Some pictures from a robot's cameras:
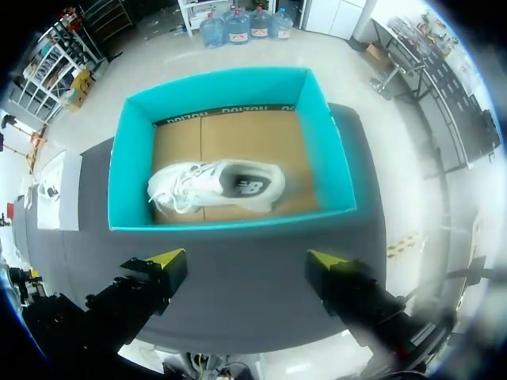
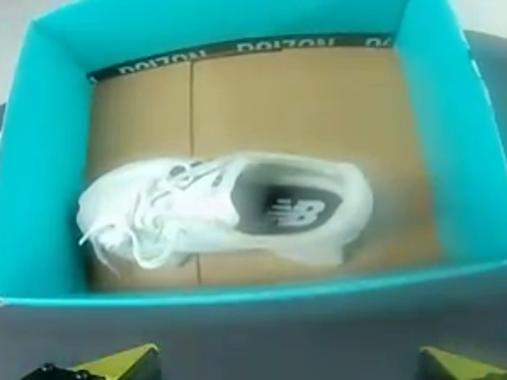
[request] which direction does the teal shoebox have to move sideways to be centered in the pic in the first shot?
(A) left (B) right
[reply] B
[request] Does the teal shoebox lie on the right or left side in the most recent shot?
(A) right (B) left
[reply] B
